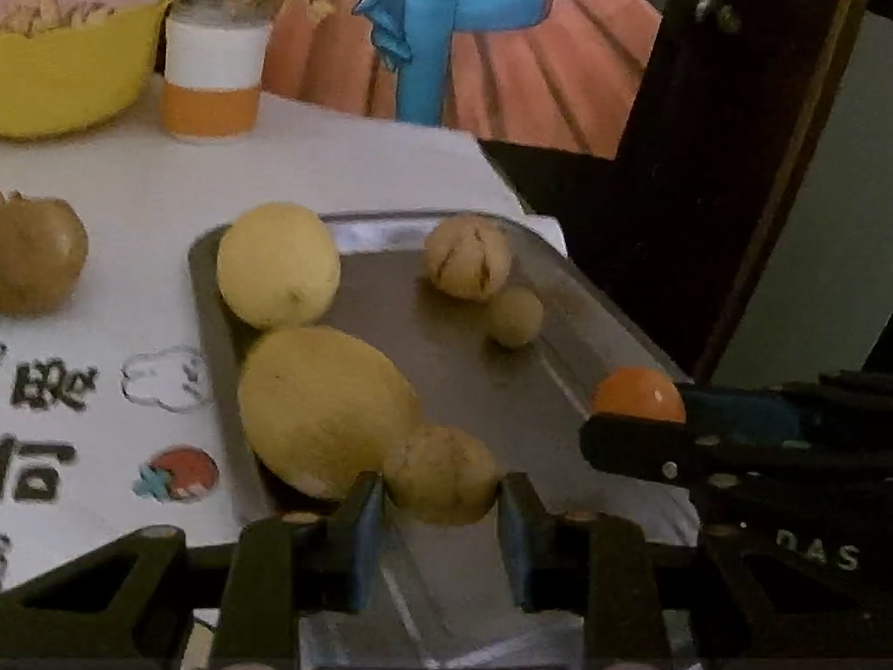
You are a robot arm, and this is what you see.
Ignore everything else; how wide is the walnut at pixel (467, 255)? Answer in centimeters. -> Around 4.6 cm, I'd say.
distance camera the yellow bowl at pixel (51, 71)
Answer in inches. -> Somewhere near 14.3 in.
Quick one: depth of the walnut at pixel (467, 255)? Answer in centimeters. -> Maybe 32.6 cm.
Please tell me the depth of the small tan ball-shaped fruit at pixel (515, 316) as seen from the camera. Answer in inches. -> The depth is 12.1 in.
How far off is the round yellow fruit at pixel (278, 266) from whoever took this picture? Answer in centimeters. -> Roughly 26.8 cm.
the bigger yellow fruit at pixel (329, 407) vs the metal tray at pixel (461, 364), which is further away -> Probably the metal tray.
